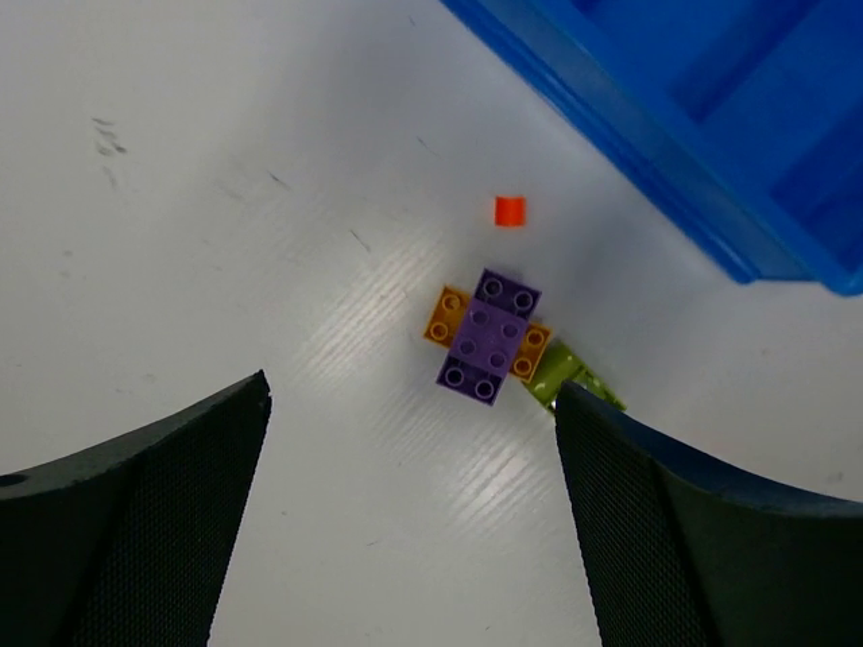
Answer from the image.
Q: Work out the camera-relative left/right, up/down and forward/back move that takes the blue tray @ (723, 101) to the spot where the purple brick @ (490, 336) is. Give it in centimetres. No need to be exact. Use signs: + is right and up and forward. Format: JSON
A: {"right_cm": -13, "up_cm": -12, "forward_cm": -1}
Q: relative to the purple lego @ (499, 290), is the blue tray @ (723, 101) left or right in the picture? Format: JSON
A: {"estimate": "right"}
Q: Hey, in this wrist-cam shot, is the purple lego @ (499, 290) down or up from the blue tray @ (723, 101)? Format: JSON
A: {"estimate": "down"}
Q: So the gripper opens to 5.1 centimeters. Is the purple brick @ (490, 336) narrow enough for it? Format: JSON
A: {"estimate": true}
